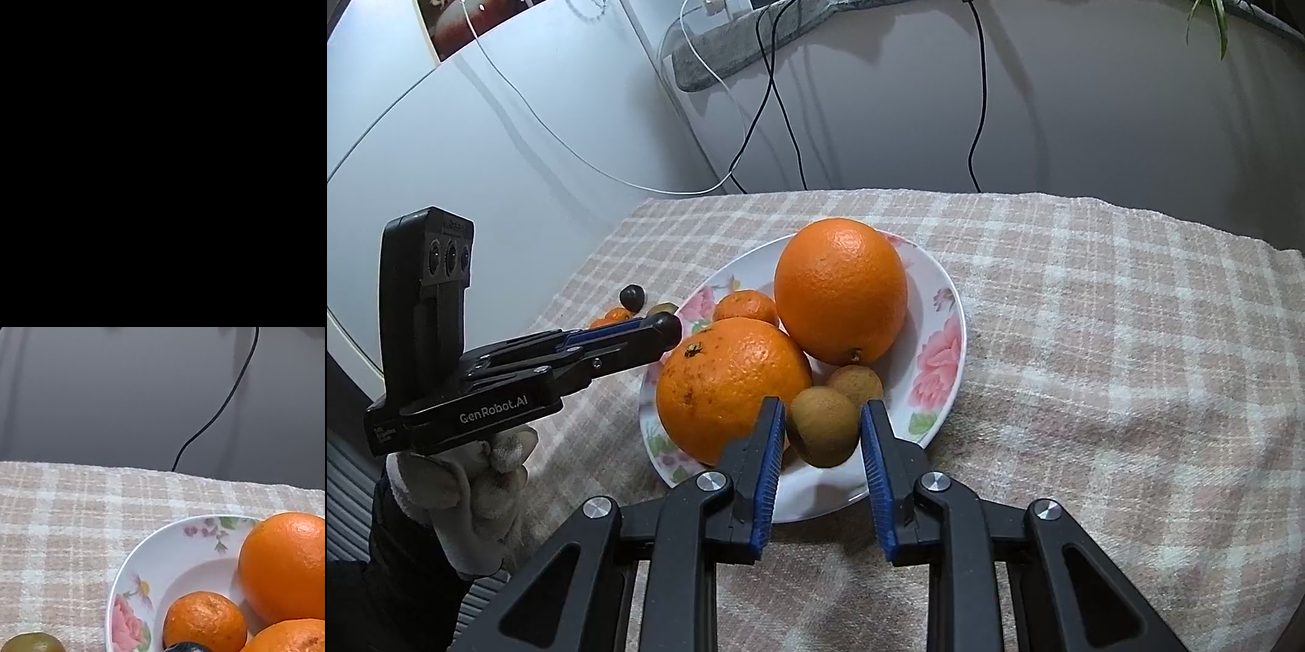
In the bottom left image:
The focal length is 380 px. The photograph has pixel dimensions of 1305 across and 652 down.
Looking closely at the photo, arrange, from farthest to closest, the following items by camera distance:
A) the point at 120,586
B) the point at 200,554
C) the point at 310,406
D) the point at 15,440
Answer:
the point at 310,406 → the point at 15,440 → the point at 200,554 → the point at 120,586

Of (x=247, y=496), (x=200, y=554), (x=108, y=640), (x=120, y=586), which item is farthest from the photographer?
(x=247, y=496)

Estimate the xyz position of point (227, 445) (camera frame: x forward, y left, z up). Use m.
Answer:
(0.504, -0.086, 0.061)

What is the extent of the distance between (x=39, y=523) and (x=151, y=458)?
0.28m

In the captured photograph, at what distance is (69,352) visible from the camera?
398 mm

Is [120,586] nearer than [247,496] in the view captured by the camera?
Yes

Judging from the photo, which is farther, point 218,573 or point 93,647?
point 218,573

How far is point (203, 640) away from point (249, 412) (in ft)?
1.25

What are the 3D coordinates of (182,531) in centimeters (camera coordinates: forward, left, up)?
(21.2, -1.1, -2.4)

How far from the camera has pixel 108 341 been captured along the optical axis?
15.71 inches

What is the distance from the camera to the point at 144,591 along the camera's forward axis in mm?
176

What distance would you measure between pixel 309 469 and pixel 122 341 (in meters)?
0.33

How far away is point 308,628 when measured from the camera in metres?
0.14

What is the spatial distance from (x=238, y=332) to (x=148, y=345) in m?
0.10

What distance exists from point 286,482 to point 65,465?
365 mm

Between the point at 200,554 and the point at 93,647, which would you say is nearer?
the point at 93,647

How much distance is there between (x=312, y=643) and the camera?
0.13 m

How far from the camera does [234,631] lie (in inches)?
6.06

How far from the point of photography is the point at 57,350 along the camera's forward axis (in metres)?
0.39

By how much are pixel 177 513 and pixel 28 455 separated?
0.873 ft

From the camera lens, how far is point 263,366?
443mm

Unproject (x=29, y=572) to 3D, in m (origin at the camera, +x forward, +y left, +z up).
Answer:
(0.201, 0.076, -0.044)

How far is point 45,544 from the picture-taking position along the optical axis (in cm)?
22.1
